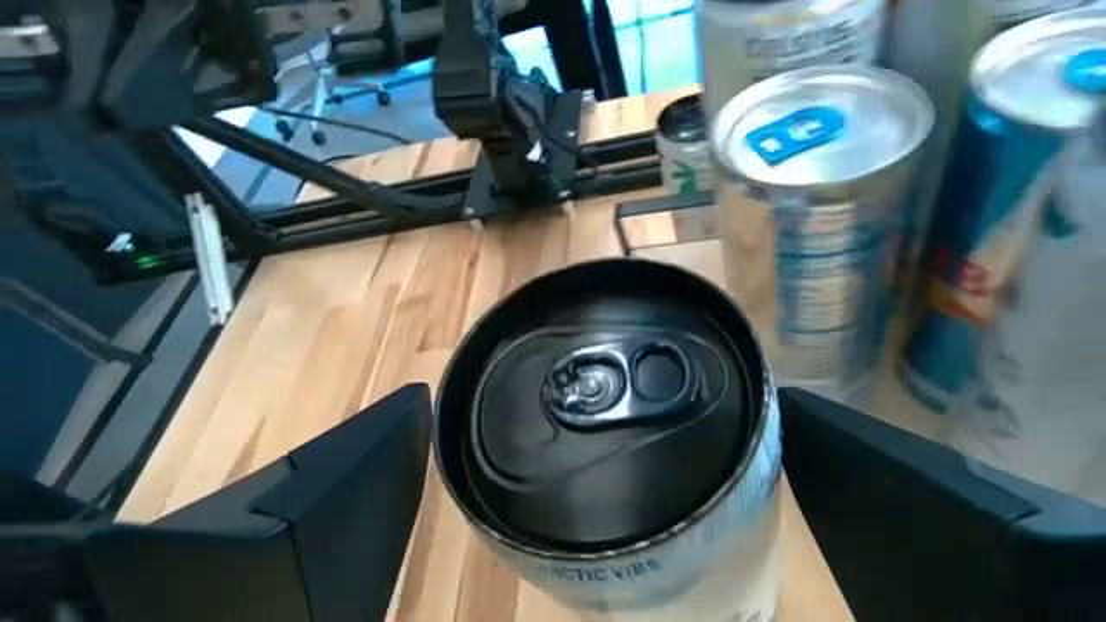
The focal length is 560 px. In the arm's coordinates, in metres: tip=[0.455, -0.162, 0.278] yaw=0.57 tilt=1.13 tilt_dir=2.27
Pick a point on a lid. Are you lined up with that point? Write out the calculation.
Lid: pixel (605, 389)
Where the gripper would land if it went straight down: (618, 405)
Error right in the image: about 0.002 m
Error up in the image: about -0.007 m (measured in the arm's xy plane; from this camera angle, the point appears above the landing spot)
Image right, in the arm's axes = (cos(yaw), sin(yaw)) = (cos(0.57), sin(0.57)) = (0.842, 0.540)
Image up, in the arm's axes = (-sin(yaw), cos(yaw)) = (-0.540, 0.842)
Move = error right * image right + error up * image up = 0.002 * (0.842, 0.540) + (-0.007) * (-0.540, 0.842) = (0.005, -0.005) m
Target = tip + move = (0.455, -0.162) + (0.005, -0.005) = (0.460, -0.167) m
Distance to move = sqrt(0.005^2 + (-0.005)^2) = 0.007 m
Lined up (within 0.02 m)? 0.007 < 0.02, so yes
